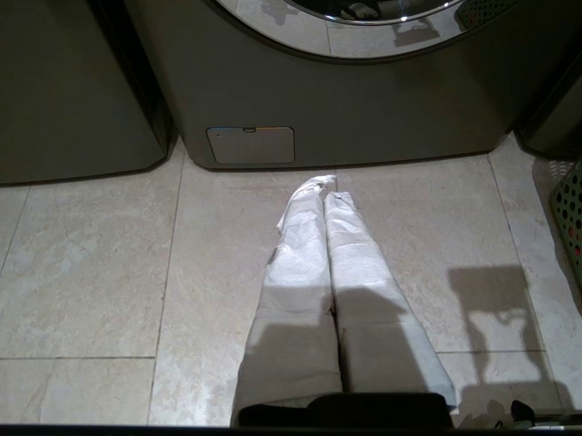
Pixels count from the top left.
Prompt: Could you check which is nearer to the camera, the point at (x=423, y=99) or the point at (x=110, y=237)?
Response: The point at (x=423, y=99)

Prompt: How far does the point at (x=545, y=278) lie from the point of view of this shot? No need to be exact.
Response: 730 mm

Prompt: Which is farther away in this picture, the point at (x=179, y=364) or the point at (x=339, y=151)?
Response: The point at (x=339, y=151)

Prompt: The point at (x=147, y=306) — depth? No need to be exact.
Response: 721 mm

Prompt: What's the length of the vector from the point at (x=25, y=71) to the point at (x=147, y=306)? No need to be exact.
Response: 432 mm

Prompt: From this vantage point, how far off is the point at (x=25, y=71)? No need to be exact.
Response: 594 mm

